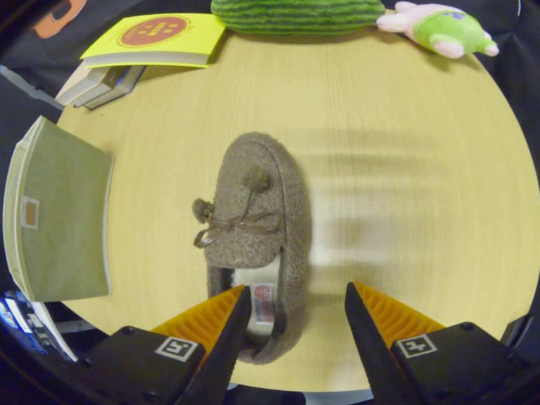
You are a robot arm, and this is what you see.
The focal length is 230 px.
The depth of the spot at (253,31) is 0.291 m.
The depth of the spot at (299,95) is 0.280 m.
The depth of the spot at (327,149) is 0.251 m.
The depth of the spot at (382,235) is 0.214 m.
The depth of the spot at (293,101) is 0.279 m.
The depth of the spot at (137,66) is 0.369 m.
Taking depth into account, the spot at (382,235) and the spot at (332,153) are 0.118 m apart.
